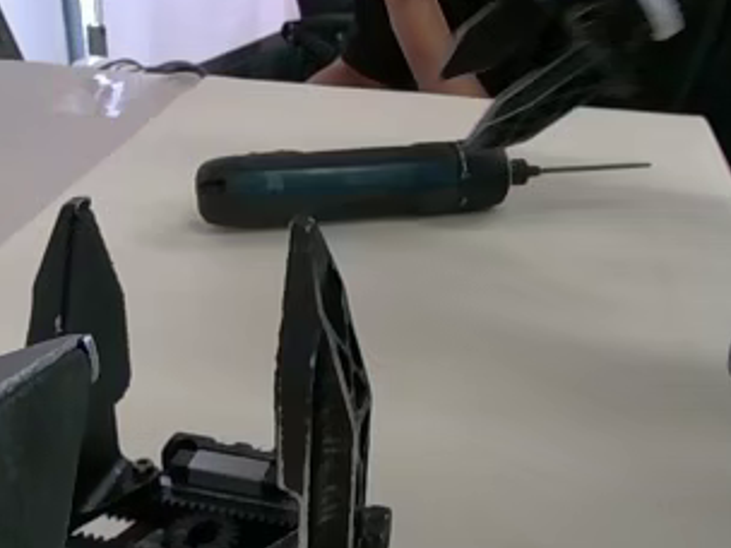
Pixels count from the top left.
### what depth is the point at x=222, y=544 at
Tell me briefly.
Looking through the camera, the point at x=222, y=544 is about 20.8 cm away.

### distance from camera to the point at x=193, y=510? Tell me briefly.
The z-distance from the camera to the point at x=193, y=510 is 21.8 cm.

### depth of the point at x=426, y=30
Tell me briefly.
From the lens, the point at x=426, y=30 is about 86.3 cm away.

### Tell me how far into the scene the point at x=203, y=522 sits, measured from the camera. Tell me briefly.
Looking through the camera, the point at x=203, y=522 is about 21.5 cm away.

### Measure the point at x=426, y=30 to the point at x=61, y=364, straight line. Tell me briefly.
Going straight from the point at x=426, y=30 to the point at x=61, y=364 covers 81.0 cm.

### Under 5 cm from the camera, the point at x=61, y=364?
No.

